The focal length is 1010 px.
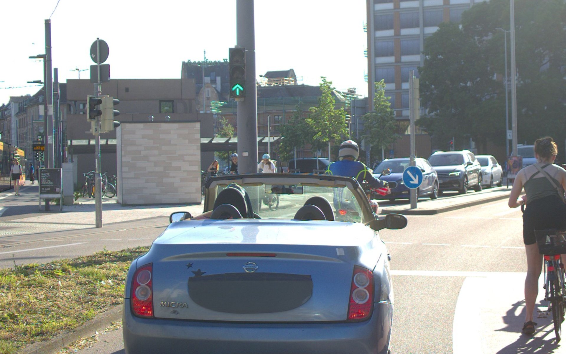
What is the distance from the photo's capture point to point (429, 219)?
78.5 feet

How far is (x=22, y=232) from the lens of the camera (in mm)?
22636

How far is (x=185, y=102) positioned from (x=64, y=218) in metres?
45.9

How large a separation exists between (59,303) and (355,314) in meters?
4.67

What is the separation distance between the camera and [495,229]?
2114 centimetres

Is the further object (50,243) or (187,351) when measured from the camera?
(50,243)

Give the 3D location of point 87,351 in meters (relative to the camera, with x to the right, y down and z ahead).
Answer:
(-1.53, 1.40, 8.01)

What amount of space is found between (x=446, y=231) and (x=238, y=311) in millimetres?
15050

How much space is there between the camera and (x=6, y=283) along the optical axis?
36.0 feet

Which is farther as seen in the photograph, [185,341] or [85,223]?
[85,223]

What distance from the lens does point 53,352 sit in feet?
24.7

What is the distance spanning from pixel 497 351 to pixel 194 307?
10.8 ft

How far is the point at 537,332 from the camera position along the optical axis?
8603mm

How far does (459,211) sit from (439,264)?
1271cm

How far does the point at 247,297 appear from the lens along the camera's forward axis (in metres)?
5.91

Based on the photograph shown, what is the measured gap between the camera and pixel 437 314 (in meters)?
10.1

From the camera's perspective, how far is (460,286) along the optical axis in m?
12.1

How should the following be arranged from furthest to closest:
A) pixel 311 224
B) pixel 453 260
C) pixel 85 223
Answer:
pixel 85 223, pixel 453 260, pixel 311 224

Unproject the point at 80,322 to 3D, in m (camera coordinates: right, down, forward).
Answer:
(-1.74, 1.29, 8.78)

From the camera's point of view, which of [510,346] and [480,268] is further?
[480,268]

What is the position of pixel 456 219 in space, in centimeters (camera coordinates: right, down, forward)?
(415, 109, 2393)

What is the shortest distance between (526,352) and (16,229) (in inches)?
694

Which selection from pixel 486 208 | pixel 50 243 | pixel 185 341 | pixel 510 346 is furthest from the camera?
pixel 486 208
